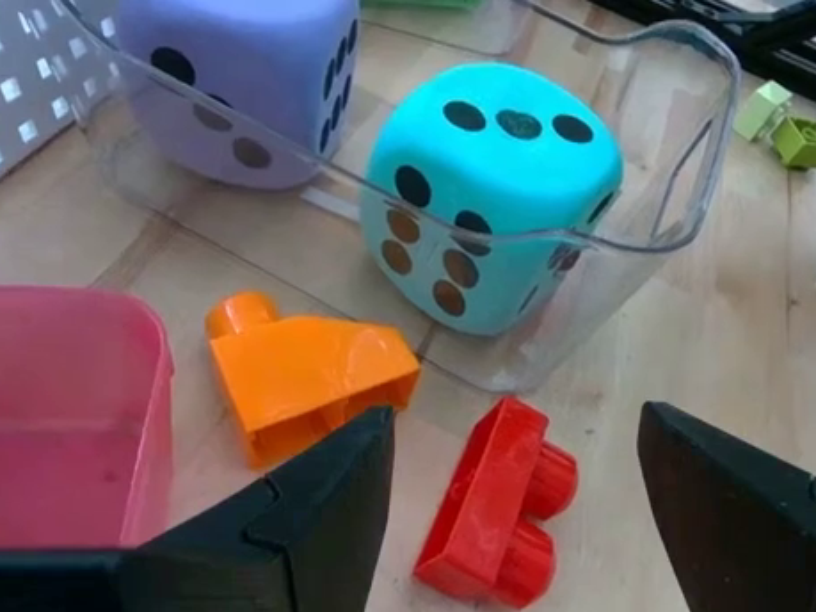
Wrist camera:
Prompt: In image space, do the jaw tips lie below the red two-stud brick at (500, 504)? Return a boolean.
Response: False.

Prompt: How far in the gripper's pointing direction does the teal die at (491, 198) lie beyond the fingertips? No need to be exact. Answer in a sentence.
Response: Only counting the approach direction, the teal die at (491, 198) is forward of the fingertip plane by 10cm.

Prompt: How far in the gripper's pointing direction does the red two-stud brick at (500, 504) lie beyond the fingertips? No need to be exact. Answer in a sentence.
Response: Only counting the approach direction, the red two-stud brick at (500, 504) is forward of the fingertip plane by 6cm.

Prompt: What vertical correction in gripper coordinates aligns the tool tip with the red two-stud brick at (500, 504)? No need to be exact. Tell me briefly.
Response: Move the gripper 6cm down.

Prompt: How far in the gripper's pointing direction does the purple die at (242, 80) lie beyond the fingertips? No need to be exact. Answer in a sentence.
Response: Only counting the approach direction, the purple die at (242, 80) is forward of the fingertip plane by 14cm.

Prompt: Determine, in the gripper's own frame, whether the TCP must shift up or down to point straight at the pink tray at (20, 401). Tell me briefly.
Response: Move down.

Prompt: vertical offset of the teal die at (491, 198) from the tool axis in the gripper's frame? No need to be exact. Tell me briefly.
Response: Shift 3cm up.

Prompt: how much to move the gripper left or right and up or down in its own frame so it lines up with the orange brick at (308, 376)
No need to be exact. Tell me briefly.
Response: Shift 6cm left and 3cm down.

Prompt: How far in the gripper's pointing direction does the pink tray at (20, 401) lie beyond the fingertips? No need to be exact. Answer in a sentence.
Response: Only counting the approach direction, the pink tray at (20, 401) is forward of the fingertip plane by 6cm.

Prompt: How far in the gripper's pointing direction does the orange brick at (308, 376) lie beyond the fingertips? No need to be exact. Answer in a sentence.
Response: Only counting the approach direction, the orange brick at (308, 376) is forward of the fingertip plane by 8cm.

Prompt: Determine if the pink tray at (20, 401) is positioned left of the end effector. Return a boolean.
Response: True

